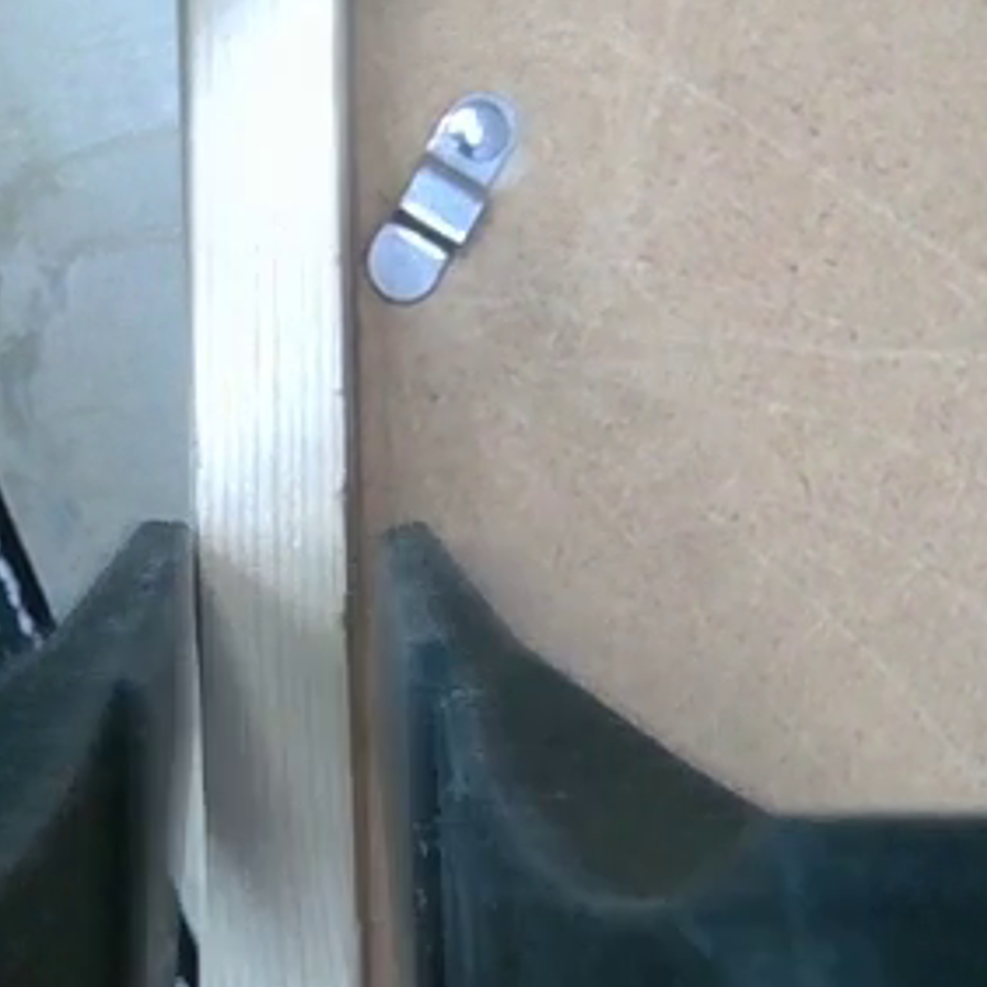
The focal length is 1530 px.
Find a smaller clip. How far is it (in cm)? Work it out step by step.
Pixel: (474, 141)
Endpoints: (387, 299), (500, 98)
Size in pixels = √((500 - 387)² + (299 - 98)²) = 231 px
True size ≈ 2.5 cm
Distance from the camera = focal length × true size / size in pixels = 1530 × 2.5 / 231 = 16.6 cm
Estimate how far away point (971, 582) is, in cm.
17.1
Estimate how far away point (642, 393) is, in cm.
16.9
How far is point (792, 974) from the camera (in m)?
0.042
